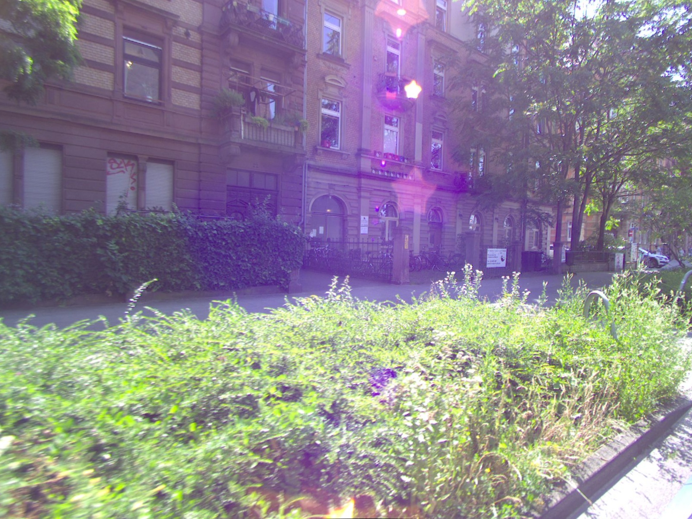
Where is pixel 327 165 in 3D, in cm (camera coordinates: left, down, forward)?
(78, -392, 1862)

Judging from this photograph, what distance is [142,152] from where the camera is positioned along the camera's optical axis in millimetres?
14164

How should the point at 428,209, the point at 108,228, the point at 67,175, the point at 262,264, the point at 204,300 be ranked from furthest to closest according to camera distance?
the point at 428,209
the point at 67,175
the point at 262,264
the point at 204,300
the point at 108,228

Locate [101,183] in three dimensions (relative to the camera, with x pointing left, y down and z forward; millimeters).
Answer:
(7440, -2231, 13493)

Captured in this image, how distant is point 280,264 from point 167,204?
6602 millimetres

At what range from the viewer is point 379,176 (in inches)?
790

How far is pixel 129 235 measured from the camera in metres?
8.45

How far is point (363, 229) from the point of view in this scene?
19.8 meters

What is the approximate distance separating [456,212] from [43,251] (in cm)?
2021

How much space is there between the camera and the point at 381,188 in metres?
20.4

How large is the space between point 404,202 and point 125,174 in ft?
40.2

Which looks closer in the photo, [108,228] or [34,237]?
[34,237]

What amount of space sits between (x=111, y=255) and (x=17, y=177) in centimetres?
653

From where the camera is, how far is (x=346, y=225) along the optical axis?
19618 millimetres

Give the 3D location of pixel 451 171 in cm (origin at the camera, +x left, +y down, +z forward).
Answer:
(-591, -469, 2351)

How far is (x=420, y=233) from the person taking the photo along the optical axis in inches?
878

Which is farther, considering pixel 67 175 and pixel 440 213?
pixel 440 213

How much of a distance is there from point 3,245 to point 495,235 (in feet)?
80.2

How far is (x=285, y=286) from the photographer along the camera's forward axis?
10.7 metres

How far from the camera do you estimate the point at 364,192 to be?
19.7 meters

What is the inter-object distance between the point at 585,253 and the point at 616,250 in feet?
10.9

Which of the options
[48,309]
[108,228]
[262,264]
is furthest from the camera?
[262,264]

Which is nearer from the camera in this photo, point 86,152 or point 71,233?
point 71,233
